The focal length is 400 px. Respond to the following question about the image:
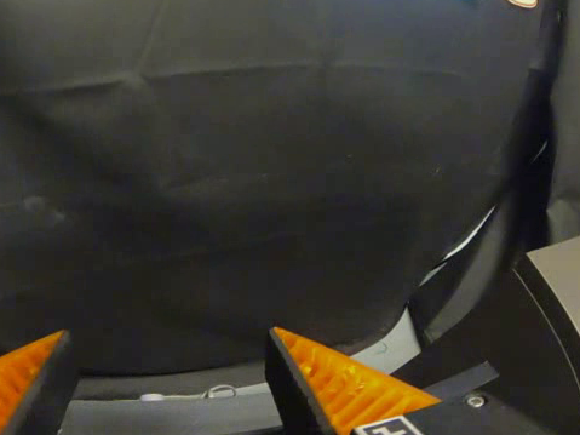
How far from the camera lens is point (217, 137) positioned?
57.0 centimetres

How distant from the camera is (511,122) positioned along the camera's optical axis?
880 mm

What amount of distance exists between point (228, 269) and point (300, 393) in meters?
0.659

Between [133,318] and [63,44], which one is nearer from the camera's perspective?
[63,44]

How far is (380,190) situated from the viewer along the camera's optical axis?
31.50 inches

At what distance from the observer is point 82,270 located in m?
0.609

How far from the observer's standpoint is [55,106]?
42.4 cm

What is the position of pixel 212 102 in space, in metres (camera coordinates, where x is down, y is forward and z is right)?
(-0.187, 0.532, -0.105)

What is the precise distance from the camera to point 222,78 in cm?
51.6

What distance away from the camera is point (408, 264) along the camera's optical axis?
1.038m

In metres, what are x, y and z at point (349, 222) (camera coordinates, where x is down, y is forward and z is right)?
(0.013, 0.818, 0.124)

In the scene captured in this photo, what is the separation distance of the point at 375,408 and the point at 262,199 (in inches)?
23.43

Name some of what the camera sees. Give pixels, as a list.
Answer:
- machine [171,431]

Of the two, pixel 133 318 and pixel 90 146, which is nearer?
pixel 90 146

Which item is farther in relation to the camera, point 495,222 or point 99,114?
point 495,222

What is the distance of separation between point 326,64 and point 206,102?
203mm

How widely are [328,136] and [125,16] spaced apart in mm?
391

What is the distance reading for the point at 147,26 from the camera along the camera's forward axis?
1.387 feet
